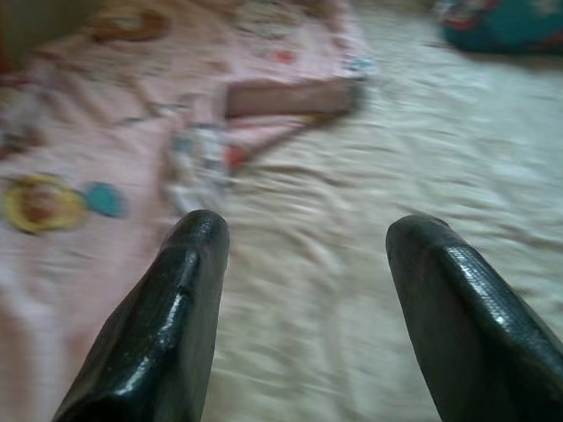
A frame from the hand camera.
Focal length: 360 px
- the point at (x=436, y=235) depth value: 8.1cm
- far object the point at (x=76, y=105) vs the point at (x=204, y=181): the point at (x=76, y=105)
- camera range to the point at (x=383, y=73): 84.6cm
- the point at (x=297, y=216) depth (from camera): 48.4cm
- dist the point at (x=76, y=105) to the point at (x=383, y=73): 65.5cm
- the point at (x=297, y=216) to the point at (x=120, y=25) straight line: 67.7cm
